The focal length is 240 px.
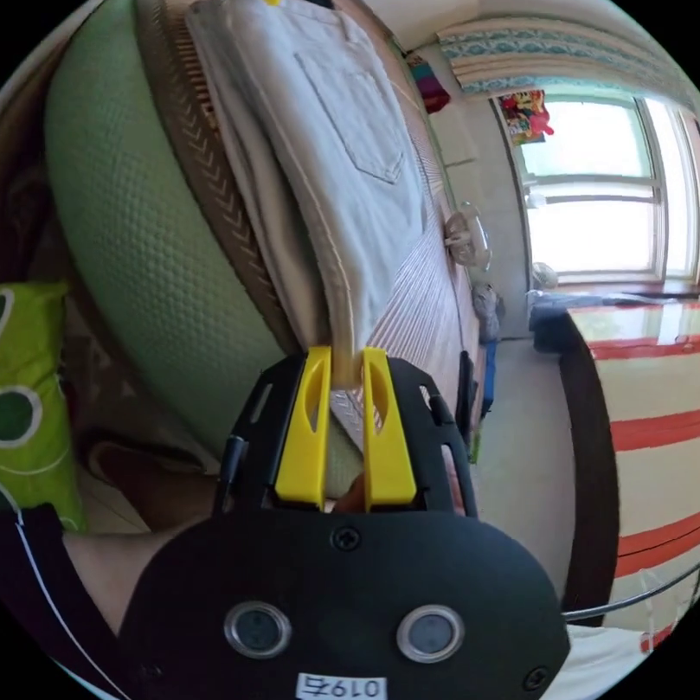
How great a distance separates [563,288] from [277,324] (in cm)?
304.5

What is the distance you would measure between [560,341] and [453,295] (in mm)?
1748

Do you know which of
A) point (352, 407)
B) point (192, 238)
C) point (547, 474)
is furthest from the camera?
point (547, 474)

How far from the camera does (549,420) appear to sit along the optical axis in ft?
5.149

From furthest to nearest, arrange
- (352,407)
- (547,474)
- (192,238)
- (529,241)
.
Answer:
1. (529,241)
2. (547,474)
3. (352,407)
4. (192,238)

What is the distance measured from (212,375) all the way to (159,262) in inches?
4.34

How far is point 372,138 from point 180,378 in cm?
37.0

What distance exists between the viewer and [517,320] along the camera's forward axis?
7.495 ft

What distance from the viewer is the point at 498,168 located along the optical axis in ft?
4.914

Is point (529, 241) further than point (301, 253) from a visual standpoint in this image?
Yes

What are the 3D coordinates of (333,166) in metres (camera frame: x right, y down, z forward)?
(-0.014, -0.158, 0.176)

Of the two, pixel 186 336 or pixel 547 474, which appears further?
pixel 547 474

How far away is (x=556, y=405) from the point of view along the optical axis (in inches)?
63.93

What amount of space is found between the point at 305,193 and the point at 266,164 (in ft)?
0.166

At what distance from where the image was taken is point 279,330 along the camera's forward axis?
0.221 meters

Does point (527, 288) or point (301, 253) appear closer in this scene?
point (301, 253)

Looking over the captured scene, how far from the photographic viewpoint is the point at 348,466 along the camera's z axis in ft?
0.993

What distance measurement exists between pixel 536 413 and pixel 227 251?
2359mm

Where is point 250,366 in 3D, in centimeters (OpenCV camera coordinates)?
(-9.2, 1.5, 21.3)

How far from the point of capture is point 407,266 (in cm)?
51.8

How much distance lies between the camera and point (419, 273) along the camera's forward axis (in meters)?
0.590

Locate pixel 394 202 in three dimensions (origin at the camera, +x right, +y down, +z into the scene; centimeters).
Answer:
(6.2, -20.5, 29.9)

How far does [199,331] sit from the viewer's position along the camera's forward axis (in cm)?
18.5
